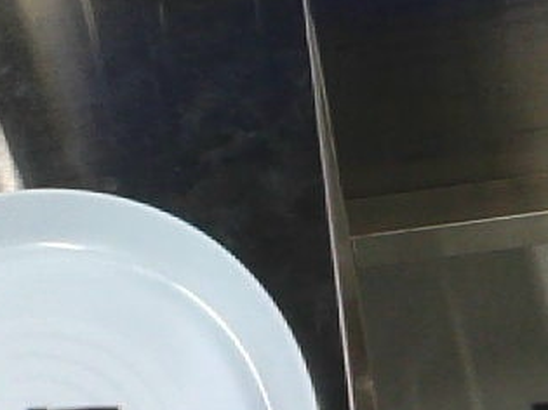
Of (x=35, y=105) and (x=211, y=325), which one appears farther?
(x=35, y=105)

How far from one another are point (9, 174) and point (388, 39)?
62.7 cm

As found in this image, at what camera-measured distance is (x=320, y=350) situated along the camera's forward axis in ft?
0.83

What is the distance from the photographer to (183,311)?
0.26 m

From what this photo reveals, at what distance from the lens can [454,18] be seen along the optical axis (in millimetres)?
878

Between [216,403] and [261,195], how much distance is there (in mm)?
73

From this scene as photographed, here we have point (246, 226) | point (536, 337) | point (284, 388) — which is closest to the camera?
point (284, 388)

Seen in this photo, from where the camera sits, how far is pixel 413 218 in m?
0.73

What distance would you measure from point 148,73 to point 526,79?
0.57 m

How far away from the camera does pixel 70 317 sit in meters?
0.27

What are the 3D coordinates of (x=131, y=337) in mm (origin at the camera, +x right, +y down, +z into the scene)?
(-43, 40, 261)

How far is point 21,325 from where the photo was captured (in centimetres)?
26.9

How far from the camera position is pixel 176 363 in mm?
254

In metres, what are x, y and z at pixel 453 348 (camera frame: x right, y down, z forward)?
(0.230, 0.184, 1.099)

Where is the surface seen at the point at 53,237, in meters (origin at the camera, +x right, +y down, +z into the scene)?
(-0.069, 0.010, 0.275)

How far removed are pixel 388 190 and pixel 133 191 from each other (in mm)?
498

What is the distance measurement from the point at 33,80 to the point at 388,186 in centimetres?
48.1

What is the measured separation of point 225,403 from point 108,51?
152mm

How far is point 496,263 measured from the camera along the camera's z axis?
3.795ft

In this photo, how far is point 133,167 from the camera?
0.987 feet

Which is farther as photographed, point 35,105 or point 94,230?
point 35,105

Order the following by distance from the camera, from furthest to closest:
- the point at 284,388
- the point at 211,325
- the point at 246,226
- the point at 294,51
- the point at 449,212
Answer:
the point at 449,212 → the point at 294,51 → the point at 246,226 → the point at 211,325 → the point at 284,388

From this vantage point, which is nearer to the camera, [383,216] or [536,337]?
[383,216]
